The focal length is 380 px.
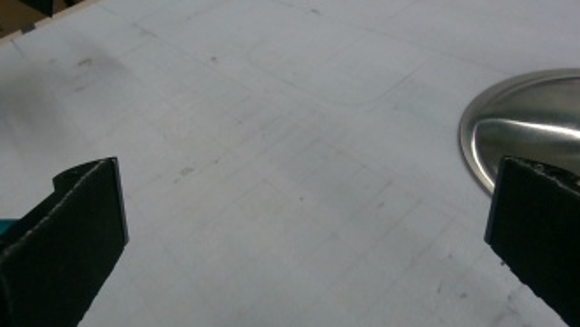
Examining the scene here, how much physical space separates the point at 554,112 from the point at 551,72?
0.041m

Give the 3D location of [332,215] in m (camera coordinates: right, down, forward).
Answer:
(0.022, 0.028, 0.208)

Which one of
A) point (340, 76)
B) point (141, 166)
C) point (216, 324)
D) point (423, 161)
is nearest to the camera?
point (216, 324)

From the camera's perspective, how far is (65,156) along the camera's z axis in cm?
28.6

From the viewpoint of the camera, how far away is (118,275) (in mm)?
201

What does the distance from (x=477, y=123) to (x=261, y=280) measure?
0.523 ft

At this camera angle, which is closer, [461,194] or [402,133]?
[461,194]

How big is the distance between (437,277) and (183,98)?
23.4cm

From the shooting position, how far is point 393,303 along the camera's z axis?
0.170 m

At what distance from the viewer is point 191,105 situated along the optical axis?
1.002 feet

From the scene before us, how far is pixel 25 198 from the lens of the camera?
259 millimetres

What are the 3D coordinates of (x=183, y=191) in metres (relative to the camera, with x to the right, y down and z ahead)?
(-0.068, 0.018, 0.239)

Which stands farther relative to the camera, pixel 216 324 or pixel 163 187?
pixel 163 187

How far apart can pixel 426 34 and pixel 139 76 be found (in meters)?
0.261

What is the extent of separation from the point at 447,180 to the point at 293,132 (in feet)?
0.333

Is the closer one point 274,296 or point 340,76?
point 274,296

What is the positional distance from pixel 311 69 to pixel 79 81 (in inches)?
9.29

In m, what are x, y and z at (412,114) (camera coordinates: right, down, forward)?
(0.080, -0.032, 0.254)

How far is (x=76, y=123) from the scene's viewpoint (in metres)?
0.317

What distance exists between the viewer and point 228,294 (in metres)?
0.185

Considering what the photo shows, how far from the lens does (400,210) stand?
20.3cm

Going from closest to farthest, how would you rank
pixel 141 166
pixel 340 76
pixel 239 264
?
pixel 239 264
pixel 141 166
pixel 340 76

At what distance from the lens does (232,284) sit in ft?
0.618
